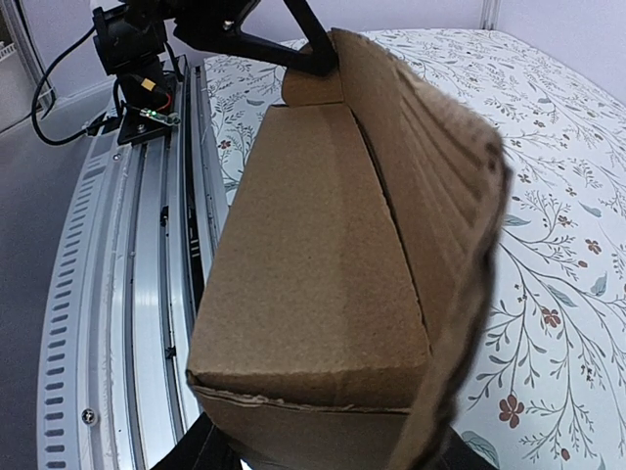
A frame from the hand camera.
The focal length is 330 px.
Estimate depth: the spot at column 212, row 323. Reply in plain English. The spot at column 212, row 323 appears at a camera distance of 7 centimeters.
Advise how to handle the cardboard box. Grip it gently to avoid crushing it.
From where the camera is, is the metal rail located at column 117, row 294 the more distant one compared to the spot at column 382, row 446? Return a boolean. True
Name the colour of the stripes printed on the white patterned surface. The white surface has no printed stripes; it has a pattern of flowers, leaves and vines.
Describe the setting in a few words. A floral-patterned surface beside metal rails.
how far away is the spot at column 231, row 195 from the camera in this shot
Reply in plain English. The estimated depth of the spot at column 231, row 195 from the camera is 27 centimeters.
I wonder if the spot at column 589, row 211 is further away from the camera than the spot at column 42, row 344. Return a boolean. True
